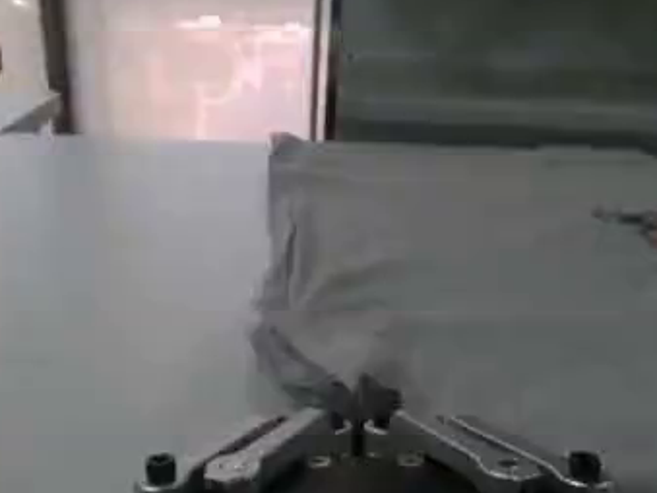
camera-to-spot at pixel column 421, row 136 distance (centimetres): 153.4
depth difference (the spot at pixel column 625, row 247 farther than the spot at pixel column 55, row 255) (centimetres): 6.2
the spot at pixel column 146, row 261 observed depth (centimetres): 38.6
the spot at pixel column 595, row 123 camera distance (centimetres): 117.4
